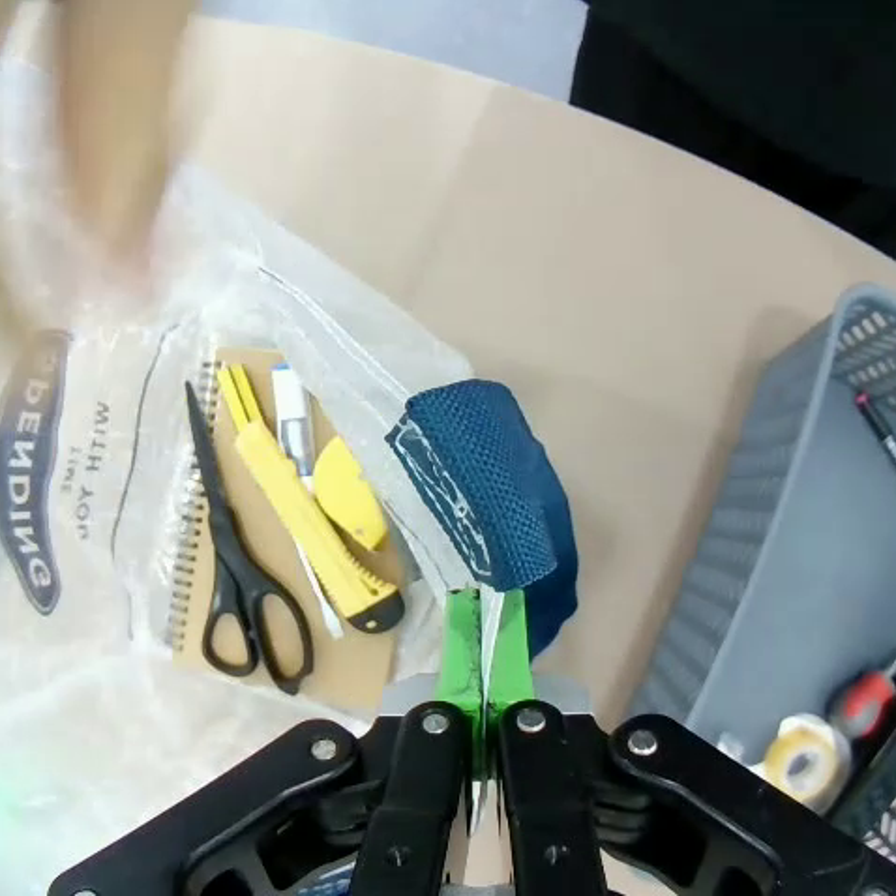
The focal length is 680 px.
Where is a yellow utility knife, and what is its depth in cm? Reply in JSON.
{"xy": [360, 595], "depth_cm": 33.1}
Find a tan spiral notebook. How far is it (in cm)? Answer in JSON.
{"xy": [351, 666], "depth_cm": 35.7}
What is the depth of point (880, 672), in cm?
31.0
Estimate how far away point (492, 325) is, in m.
0.372
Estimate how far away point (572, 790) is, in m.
0.080
